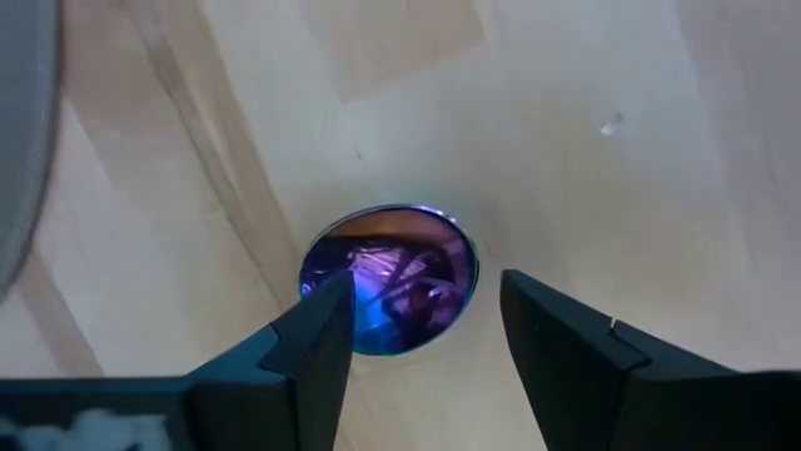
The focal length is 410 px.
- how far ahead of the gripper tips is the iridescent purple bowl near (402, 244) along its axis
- 0.8 cm
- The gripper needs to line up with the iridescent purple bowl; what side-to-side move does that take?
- left: 0.9 cm
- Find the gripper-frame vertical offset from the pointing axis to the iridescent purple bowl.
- up: 1.0 cm
